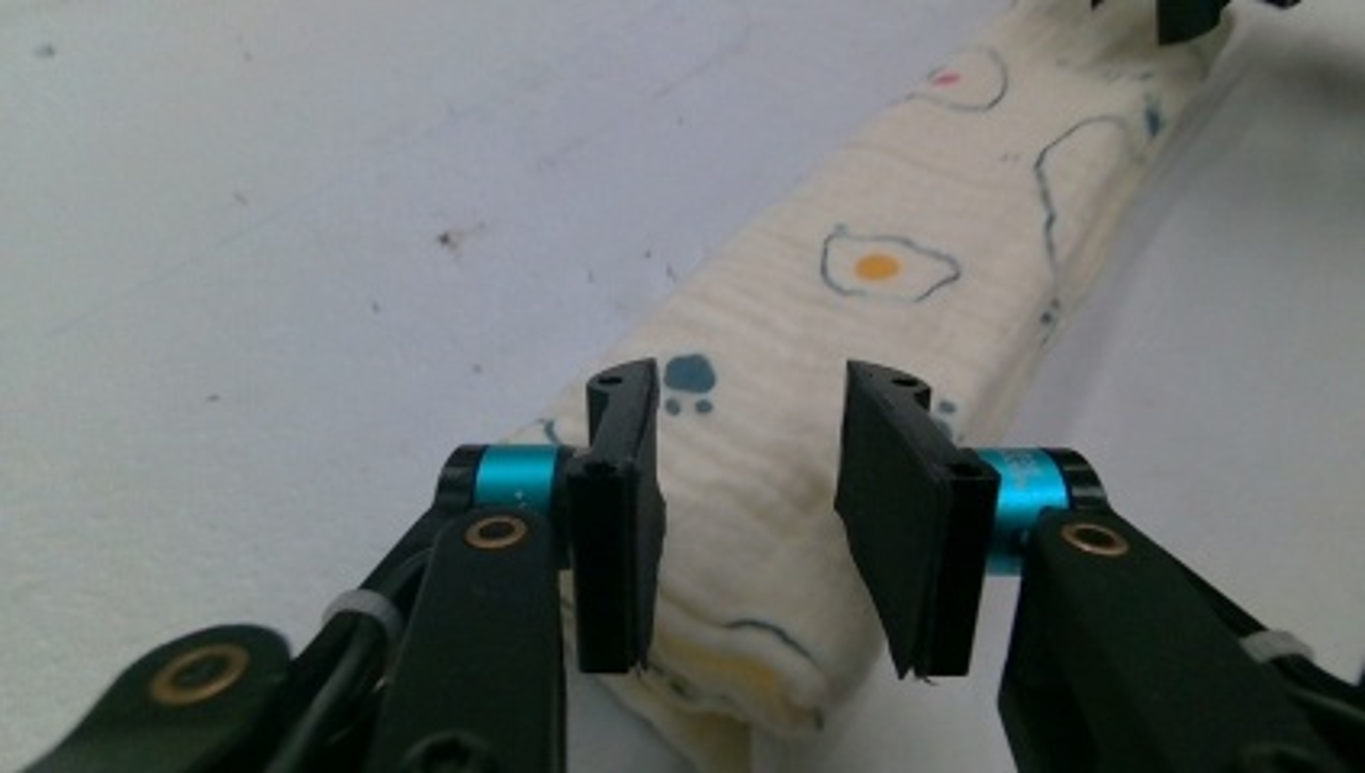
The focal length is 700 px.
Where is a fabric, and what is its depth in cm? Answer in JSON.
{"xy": [915, 268], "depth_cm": 16.2}
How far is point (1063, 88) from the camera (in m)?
0.211
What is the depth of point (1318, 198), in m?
0.231
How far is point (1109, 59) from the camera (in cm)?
22.2
